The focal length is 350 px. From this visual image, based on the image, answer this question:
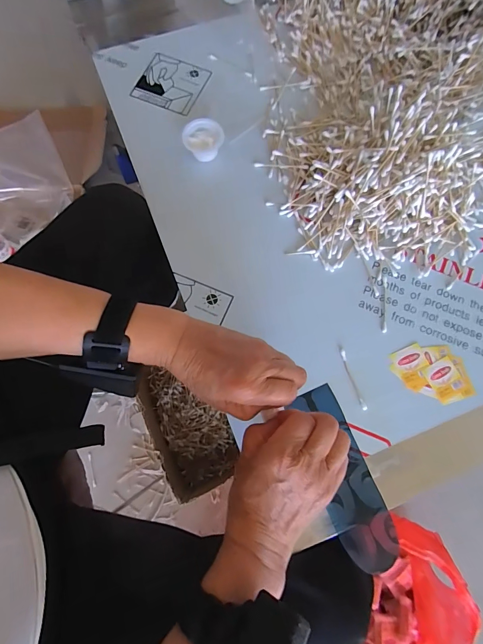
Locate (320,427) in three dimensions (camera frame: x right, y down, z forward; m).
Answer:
(0.065, 0.088, 0.288)

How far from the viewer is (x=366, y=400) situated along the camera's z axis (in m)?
0.405

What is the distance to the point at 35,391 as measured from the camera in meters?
0.378

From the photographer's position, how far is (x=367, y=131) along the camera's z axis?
1.412 feet

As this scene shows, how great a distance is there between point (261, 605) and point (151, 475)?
2.082 ft

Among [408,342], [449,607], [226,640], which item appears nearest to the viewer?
[226,640]

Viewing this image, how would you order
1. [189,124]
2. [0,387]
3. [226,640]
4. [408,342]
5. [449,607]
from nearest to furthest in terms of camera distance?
[226,640], [0,387], [408,342], [189,124], [449,607]

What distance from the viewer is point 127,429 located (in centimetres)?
81.5

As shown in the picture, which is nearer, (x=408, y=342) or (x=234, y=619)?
(x=234, y=619)

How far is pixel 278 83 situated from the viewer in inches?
19.96

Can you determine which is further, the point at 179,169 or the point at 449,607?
the point at 449,607

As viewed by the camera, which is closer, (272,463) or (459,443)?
(272,463)

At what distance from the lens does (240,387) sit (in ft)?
0.917

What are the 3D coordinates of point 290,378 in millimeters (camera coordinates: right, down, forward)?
(42, 49, 300)

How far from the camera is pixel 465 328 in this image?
0.429 meters

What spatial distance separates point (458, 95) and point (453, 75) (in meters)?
0.027

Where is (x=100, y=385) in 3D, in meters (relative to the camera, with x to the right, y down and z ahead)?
(-0.132, 0.059, 0.324)

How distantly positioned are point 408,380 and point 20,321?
39.8 cm

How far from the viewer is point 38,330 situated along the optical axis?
0.264m

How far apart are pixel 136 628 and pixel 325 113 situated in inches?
24.57

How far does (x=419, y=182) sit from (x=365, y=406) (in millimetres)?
263

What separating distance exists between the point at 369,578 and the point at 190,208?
0.470 m

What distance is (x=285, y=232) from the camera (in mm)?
453
